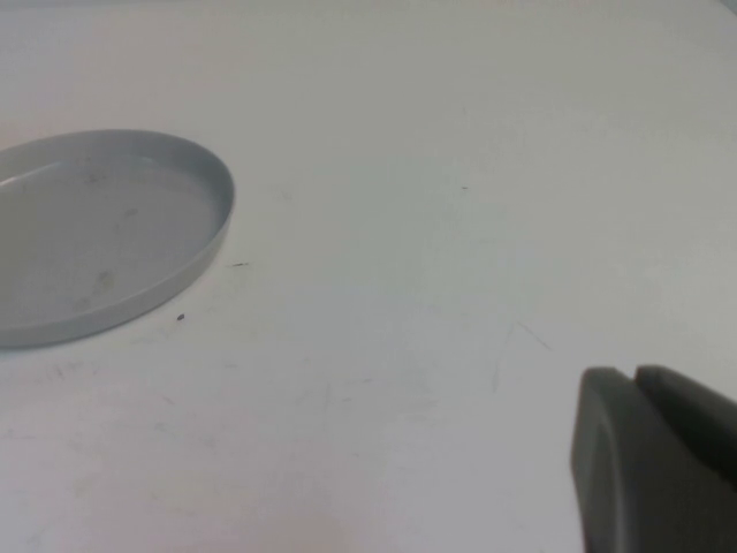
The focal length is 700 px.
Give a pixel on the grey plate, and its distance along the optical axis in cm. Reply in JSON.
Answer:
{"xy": [104, 230], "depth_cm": 40.9}

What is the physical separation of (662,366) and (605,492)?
0.25 metres

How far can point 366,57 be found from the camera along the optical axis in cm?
61.0

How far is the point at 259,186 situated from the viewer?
1.474ft

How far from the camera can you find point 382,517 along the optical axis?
0.27 meters

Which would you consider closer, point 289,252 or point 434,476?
point 434,476

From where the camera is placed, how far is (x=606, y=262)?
382mm

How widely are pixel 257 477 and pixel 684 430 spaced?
0.21 m

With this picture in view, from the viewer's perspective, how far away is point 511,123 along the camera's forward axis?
1.670 feet

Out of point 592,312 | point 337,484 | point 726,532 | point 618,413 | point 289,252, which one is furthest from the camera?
point 289,252

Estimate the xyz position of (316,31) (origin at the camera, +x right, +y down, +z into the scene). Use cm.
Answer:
(-4.7, -24.4, 65.8)

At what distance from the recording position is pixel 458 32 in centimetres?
65.0

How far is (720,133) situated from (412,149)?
0.707 feet

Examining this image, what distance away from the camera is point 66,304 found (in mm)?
361

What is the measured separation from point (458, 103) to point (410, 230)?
17.4 centimetres

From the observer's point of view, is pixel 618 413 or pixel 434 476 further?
pixel 434 476

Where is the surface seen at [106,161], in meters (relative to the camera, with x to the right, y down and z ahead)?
(-0.172, -0.086, 0.467)

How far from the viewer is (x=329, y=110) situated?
532 millimetres
